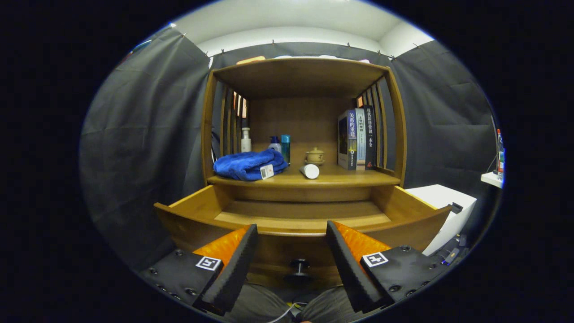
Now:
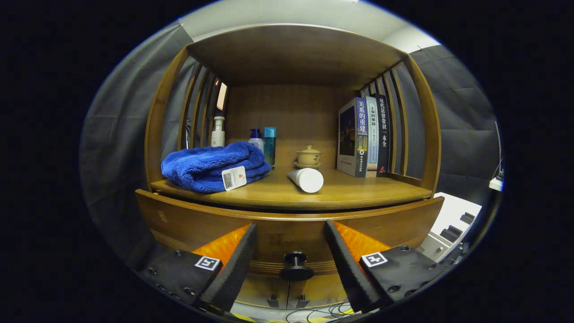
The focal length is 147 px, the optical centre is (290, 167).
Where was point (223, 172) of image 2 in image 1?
[261, 168]
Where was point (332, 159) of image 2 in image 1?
[334, 156]
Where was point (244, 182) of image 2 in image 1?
[272, 174]
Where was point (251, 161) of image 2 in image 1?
[276, 161]
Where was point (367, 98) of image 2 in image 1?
[357, 110]
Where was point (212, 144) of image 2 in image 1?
[243, 149]
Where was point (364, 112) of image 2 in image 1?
[354, 121]
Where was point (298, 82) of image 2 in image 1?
[305, 96]
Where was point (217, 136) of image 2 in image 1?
[246, 143]
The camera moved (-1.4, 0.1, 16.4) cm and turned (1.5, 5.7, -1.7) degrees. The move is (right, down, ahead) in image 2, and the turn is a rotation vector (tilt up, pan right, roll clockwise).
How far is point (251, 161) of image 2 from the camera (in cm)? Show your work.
Match in image 1: (276, 161)
Lens distortion: small
With the camera's turn undone = (276, 161) rotated by (-1.5, -5.7, 1.7) degrees = (261, 164)
Shift in x = 261 - 251 = 10 px
Pixels from centre = 261 - 290 = -29 px
Depth = (focal length * move right - pixels from centre * move ahead) / shift = (147 * (-1.4) - (-29) * 16.4) / 10 = (-205.8 - (-475.6)) / 10 = 269.8 / 10 = 27.0 cm
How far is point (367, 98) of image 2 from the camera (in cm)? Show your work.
Match in image 1: (357, 110)
Lens distortion: too large to triangulate
Depth: about 33.2 cm
